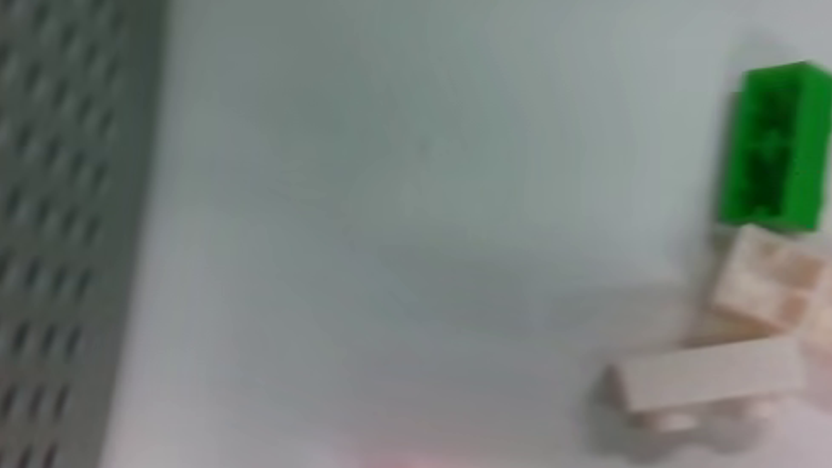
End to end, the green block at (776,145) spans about 3.2 centimetres.
